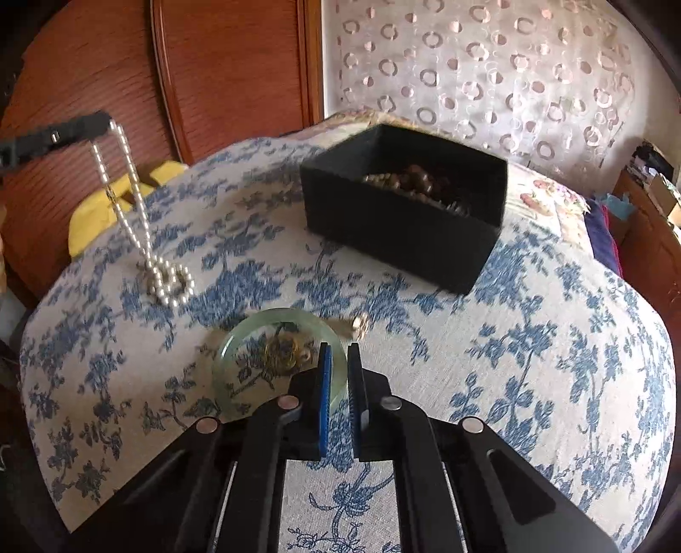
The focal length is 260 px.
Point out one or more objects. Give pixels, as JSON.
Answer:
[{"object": "small gold ring", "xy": [360, 326]}, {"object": "necklace", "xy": [141, 230]}, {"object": "pale green jade bangle", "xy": [238, 340]}]

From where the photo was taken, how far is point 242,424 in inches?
2.79

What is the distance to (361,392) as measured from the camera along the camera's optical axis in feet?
0.28

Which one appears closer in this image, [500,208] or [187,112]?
[500,208]

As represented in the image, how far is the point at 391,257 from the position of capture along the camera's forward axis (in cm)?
16.8

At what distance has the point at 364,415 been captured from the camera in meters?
0.07

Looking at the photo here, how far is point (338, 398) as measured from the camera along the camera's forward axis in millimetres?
120

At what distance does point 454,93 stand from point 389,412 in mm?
2044

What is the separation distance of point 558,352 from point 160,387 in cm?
25.2

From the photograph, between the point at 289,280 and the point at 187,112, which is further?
the point at 187,112

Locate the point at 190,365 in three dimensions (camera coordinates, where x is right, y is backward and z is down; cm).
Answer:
(-8.7, -13.0, 4.6)

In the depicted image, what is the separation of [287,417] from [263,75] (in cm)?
119.3

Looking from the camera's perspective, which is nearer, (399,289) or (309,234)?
(399,289)

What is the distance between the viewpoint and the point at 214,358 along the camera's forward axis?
0.433ft

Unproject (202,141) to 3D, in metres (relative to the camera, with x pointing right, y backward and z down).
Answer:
(-0.484, -0.735, -0.515)

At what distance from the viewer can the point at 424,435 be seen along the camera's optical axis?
2.45 inches

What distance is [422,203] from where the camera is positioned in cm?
12.6

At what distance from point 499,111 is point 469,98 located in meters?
0.23
